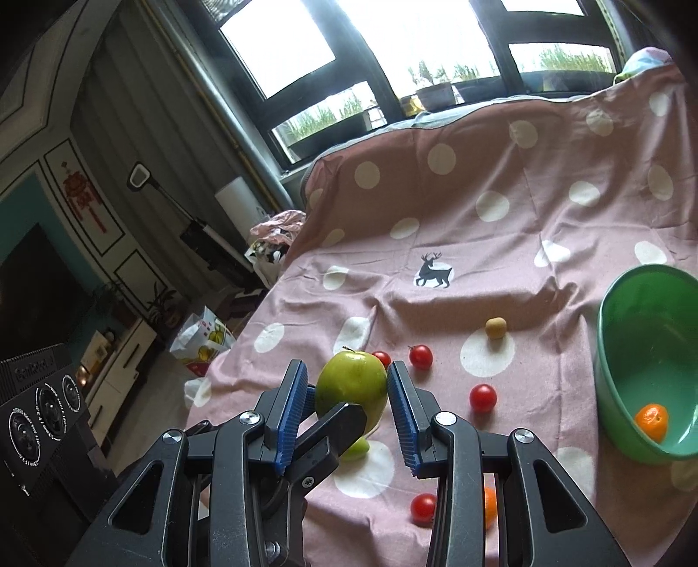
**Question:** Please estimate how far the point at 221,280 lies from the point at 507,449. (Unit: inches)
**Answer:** 83.1in

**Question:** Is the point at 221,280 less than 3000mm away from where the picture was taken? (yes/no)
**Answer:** yes

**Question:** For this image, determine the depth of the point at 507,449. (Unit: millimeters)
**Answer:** 64mm

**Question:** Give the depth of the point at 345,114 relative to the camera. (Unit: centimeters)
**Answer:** 108.9cm

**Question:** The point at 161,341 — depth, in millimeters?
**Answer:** 1720mm

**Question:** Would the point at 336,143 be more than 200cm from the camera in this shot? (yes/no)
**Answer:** no

